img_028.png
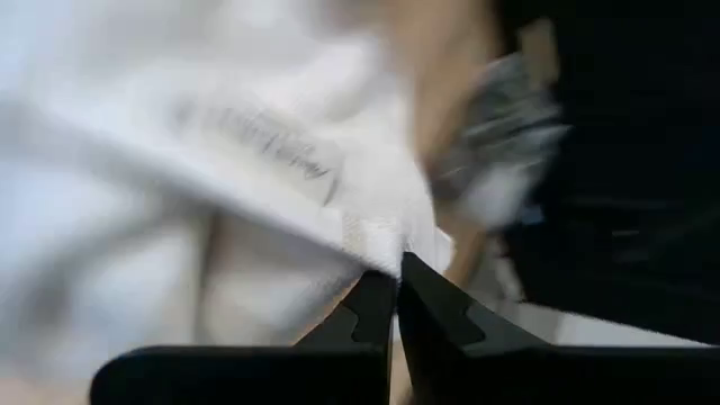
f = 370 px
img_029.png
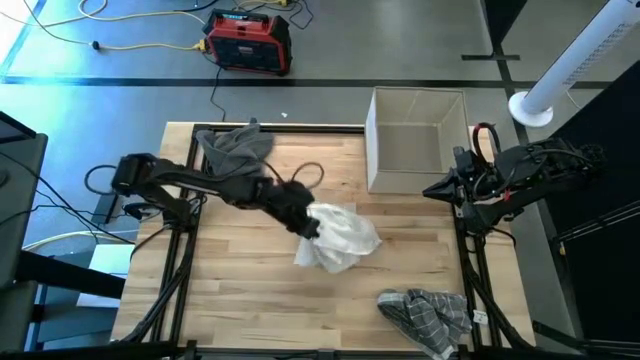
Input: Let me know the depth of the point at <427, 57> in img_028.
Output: ~368 millimetres.
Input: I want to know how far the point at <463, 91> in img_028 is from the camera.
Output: ~423 millimetres.
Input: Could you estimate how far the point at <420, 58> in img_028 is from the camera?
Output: ~358 millimetres.
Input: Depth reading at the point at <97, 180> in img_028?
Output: ~152 millimetres.
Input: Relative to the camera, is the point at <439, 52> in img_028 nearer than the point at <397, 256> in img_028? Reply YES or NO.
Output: NO.
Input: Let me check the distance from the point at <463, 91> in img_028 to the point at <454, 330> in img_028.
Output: ~407 millimetres.
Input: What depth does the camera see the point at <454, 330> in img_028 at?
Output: ~61 millimetres.
